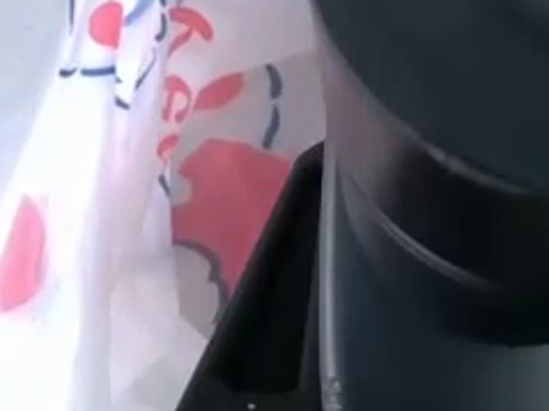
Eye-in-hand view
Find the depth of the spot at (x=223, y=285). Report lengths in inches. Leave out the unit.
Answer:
7
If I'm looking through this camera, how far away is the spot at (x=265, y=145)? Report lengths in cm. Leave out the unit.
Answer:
19
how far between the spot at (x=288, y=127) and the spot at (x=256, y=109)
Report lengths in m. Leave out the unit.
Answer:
0.01
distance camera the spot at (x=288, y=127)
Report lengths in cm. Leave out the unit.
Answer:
19
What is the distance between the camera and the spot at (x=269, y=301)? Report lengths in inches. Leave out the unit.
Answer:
4
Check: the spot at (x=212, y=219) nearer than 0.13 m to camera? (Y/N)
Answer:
N.
